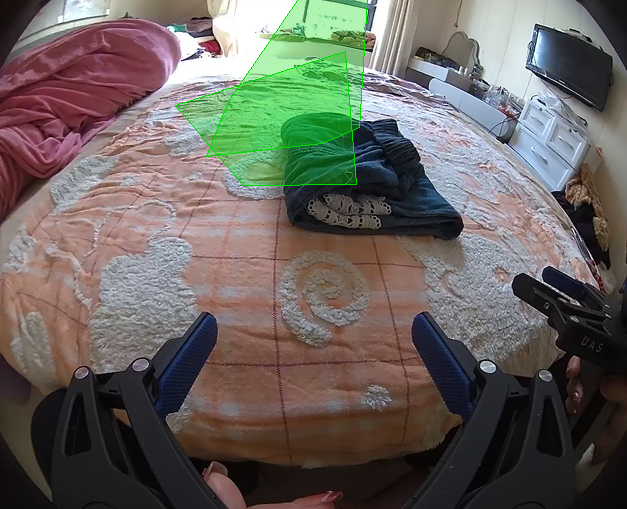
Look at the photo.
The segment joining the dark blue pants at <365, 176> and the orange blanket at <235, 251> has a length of 11.9 centimeters.
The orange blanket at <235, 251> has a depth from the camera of 17.8 centimeters.
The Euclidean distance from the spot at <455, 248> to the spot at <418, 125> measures 43.5 centimeters.
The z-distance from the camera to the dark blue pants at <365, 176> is 18.9 centimeters.
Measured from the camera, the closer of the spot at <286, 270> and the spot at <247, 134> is the spot at <286, 270>.
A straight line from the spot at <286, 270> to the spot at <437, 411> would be 15.6 centimeters long.
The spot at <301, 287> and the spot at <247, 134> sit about 27.5 centimeters from each other.
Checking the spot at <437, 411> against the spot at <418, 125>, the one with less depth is the spot at <437, 411>.
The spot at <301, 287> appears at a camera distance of 16.3 centimeters.
